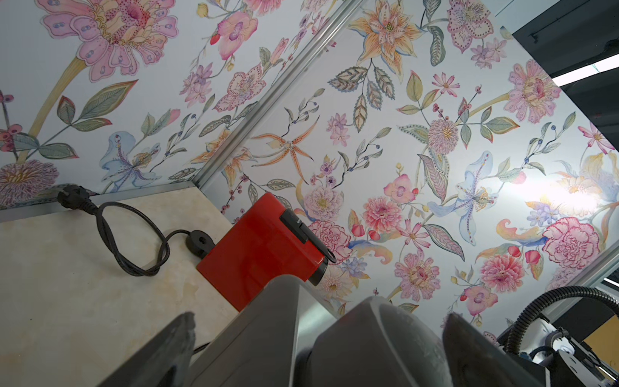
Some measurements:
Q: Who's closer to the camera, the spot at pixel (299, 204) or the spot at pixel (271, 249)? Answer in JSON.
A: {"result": "spot at pixel (271, 249)"}
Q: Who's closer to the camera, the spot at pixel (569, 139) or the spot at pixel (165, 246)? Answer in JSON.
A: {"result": "spot at pixel (165, 246)"}
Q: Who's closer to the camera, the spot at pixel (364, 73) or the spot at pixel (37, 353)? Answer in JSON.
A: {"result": "spot at pixel (37, 353)"}
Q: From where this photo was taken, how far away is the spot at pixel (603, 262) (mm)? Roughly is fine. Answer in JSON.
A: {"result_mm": 730}
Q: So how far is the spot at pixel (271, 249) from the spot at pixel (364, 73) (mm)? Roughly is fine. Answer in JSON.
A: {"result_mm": 558}
